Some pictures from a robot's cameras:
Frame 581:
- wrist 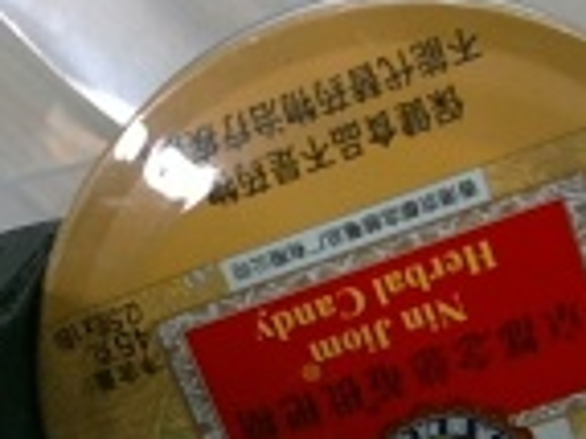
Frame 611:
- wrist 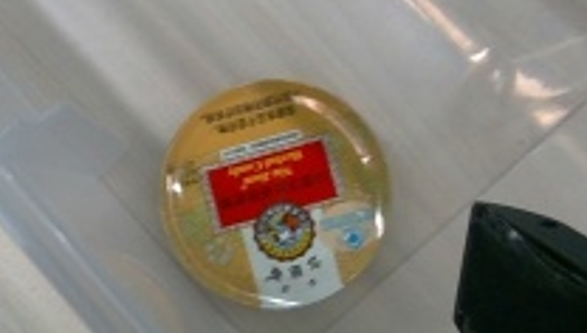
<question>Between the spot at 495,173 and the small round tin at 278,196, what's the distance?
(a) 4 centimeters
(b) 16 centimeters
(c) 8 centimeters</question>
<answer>(c)</answer>
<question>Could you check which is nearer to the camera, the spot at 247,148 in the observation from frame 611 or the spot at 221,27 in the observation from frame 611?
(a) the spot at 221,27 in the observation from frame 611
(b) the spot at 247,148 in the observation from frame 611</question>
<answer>(b)</answer>
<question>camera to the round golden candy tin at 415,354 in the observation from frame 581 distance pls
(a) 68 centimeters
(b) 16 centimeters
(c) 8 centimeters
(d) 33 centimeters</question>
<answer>(c)</answer>
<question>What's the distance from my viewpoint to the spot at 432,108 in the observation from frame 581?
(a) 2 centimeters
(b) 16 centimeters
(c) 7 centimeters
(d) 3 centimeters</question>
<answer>(c)</answer>
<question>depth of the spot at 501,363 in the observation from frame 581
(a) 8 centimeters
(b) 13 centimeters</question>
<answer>(a)</answer>
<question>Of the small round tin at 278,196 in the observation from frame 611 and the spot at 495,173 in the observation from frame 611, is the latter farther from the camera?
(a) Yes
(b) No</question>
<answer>(a)</answer>
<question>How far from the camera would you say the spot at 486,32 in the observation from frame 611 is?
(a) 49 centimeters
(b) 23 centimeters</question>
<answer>(b)</answer>
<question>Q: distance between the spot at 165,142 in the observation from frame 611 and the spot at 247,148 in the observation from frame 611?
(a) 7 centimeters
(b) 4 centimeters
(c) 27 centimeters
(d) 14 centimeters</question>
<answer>(b)</answer>
